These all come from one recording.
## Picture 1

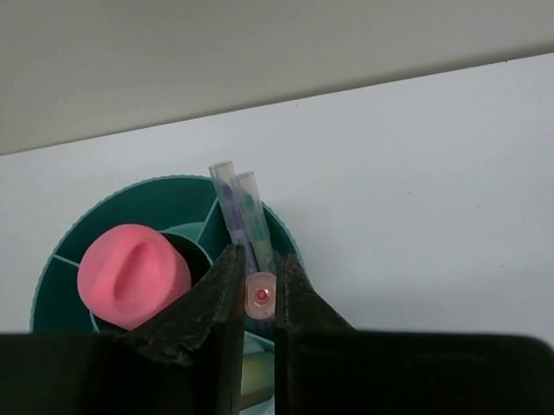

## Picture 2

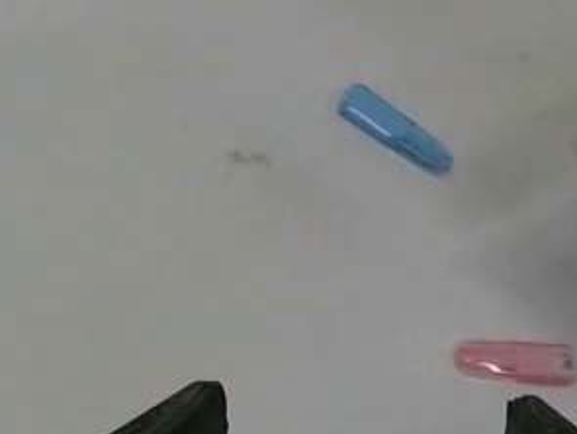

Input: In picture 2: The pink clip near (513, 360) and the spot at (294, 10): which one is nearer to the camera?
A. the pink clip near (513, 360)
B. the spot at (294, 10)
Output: A
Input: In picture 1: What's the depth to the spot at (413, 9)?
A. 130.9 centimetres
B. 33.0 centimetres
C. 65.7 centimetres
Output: B
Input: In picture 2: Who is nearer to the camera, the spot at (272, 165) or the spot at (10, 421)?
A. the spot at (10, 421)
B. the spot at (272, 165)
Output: A
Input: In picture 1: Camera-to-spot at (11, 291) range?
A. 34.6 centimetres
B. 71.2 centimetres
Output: A
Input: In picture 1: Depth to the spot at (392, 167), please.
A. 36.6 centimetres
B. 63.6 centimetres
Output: A
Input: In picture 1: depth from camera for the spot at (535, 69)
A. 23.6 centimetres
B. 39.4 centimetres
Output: B
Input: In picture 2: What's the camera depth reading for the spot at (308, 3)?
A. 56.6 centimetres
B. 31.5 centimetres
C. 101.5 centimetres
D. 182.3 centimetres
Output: A
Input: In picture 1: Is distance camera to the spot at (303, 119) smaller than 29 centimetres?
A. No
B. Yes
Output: A
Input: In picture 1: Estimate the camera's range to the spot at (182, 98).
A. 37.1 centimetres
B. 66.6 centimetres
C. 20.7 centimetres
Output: A
